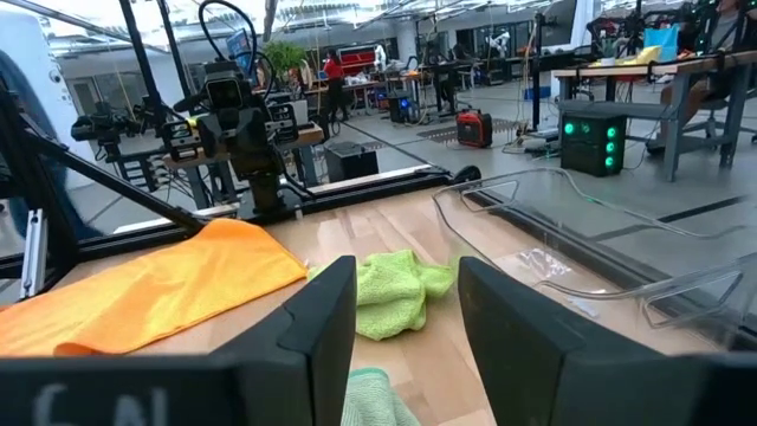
**Up or down in my own frame, to aim at the lime green towel at <398, 279>? Format: JSON**
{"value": "down"}

**In the direction the fingers point, how far is the lime green towel at <398, 279> ahead of the jaws? Give it in centimetres. Format: JSON**
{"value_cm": 25.9}

